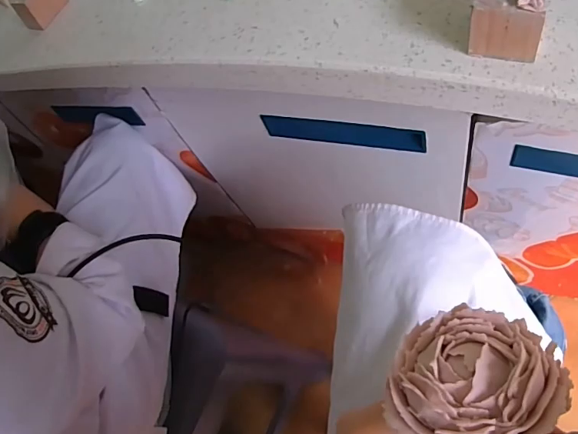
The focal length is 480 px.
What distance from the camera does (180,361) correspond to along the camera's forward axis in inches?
25.82

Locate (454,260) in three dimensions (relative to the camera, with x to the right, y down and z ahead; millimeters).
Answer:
(144, 39, 395)

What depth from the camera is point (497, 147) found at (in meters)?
0.52

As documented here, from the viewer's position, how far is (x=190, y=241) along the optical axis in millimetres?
1137

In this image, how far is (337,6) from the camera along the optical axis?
36.9 cm

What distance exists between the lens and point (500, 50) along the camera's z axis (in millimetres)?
297

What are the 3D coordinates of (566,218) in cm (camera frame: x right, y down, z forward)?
(40.3, 0.0, 61.1)

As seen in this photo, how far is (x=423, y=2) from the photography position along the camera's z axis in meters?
0.35

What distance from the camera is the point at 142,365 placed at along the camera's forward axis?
0.56m

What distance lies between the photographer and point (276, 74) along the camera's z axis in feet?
1.21

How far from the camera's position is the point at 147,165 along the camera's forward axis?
0.70 metres
